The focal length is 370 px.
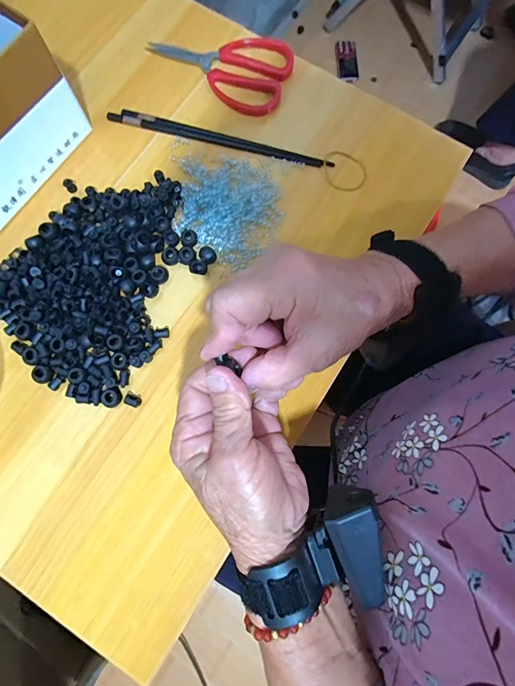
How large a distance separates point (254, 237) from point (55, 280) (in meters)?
0.195

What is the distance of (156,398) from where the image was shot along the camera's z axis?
1.137 feet

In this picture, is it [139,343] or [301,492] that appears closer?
[301,492]

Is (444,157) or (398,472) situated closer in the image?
(398,472)

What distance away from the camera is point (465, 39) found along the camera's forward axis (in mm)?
1066

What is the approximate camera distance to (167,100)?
42.2 cm

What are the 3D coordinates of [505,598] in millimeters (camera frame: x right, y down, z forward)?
(117, 120, 173)

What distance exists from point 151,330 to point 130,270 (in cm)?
6.3

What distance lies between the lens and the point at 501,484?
0.711 ft

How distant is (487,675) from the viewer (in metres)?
0.170

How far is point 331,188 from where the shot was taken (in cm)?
39.2

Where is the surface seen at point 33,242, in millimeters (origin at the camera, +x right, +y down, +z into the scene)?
(-215, -97, 353)

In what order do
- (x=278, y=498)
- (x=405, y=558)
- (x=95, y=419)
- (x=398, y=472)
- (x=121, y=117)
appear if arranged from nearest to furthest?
(x=278, y=498), (x=405, y=558), (x=398, y=472), (x=95, y=419), (x=121, y=117)

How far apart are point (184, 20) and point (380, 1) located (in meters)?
0.998

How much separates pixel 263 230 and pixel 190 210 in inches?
2.99

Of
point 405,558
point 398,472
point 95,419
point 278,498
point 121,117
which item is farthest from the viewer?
point 121,117

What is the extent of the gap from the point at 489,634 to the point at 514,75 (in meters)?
1.428

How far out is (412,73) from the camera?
1.065 metres

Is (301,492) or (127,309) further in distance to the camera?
(127,309)

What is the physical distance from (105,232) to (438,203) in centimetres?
34.6

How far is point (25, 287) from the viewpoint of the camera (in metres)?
0.346

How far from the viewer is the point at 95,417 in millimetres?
337

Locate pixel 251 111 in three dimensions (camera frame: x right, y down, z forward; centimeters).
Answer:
(-0.7, -26.0, 41.3)
